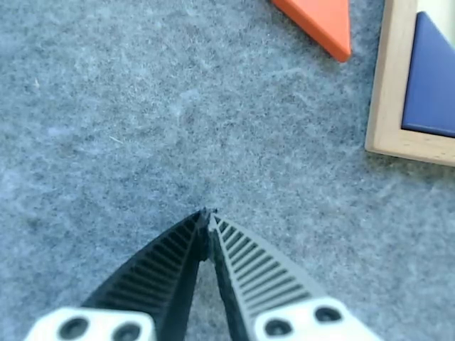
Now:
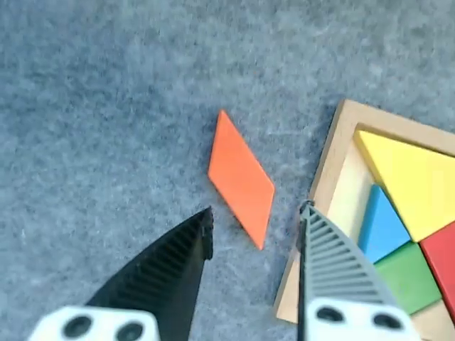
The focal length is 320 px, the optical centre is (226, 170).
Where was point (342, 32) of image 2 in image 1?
out of view
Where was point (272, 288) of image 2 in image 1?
[360, 122]
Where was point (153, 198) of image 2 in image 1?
[192, 23]
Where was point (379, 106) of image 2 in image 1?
out of view
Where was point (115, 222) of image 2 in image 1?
[149, 57]
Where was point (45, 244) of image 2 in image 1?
[68, 93]
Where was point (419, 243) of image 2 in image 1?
out of view
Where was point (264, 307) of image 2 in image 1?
[351, 148]
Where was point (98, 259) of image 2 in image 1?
[132, 105]
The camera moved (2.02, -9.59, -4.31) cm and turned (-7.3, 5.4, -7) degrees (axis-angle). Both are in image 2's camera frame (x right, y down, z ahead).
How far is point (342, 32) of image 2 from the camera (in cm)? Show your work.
Same point in image 1: out of view, so can't triangulate
Estimated depth ≈ 17.0 cm
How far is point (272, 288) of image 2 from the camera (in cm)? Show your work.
Same point in image 1: (360, 122)
Lens distortion: small
Without the rotation = (360, 122) rotated by (7.3, -5.4, 7) degrees = (336, 97)
Disparity in y = 97 − 288 = -191 px
Pixels from centre = 97 − 170 = -73 px
Depth = (focal length × move down − pixels from centre × move ahead) ÷ disparity = (320 × (-9.59) − (-73) × (-4.31)) ÷ (-191) = (-3068.8 − 314.63) ÷ (-191) = -3383.43 ÷ (-191) = 17.7 cm
